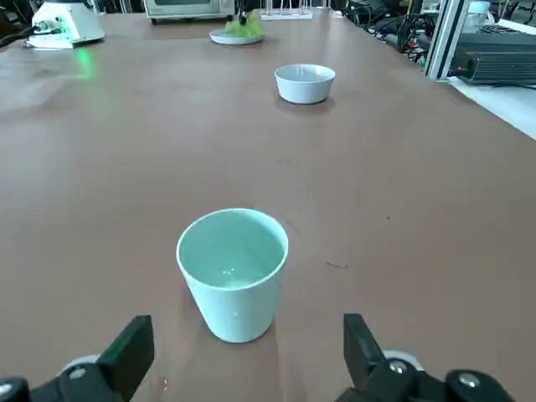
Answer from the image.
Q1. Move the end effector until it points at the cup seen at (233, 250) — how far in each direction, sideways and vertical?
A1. 22mm left / 1mm up

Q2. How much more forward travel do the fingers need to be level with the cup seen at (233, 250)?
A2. 117mm

